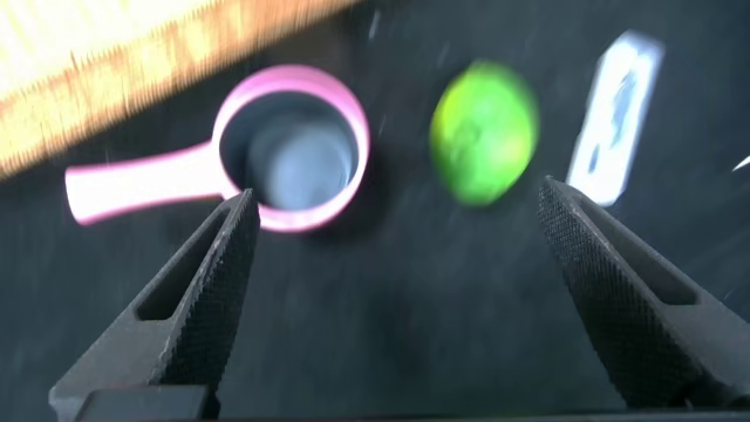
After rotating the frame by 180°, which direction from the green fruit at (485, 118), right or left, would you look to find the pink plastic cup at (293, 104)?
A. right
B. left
A.

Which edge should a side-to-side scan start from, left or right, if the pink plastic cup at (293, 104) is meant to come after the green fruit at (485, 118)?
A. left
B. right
B.

